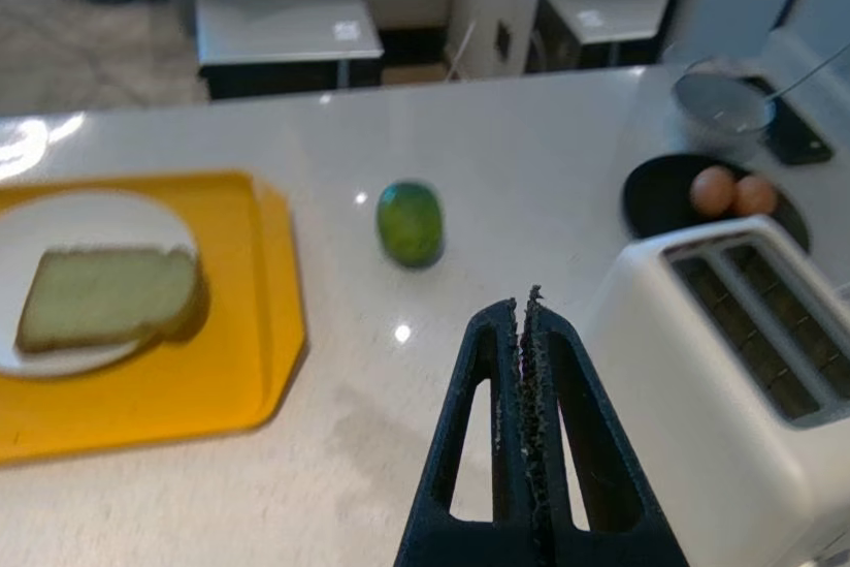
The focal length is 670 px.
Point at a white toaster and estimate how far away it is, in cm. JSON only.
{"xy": [772, 398], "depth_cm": 38.7}
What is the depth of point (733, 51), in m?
1.022
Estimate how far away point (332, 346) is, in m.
0.571
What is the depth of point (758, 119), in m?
0.753
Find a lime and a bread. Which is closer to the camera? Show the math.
Lime: pixel (410, 222), depth ≈ 59.3 cm
Bread: pixel (106, 298), depth ≈ 53.3 cm
Compare the depths: 53.3 < 59.3
Closer to the camera: bread
